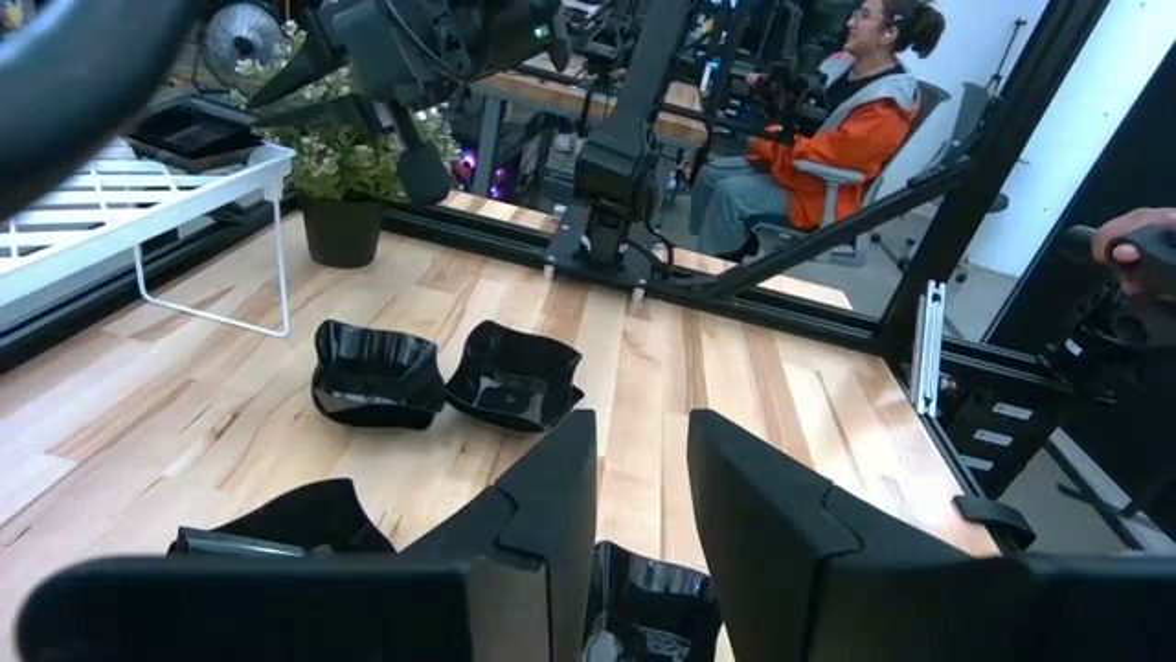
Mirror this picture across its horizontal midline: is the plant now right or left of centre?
Left.
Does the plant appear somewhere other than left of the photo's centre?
No.
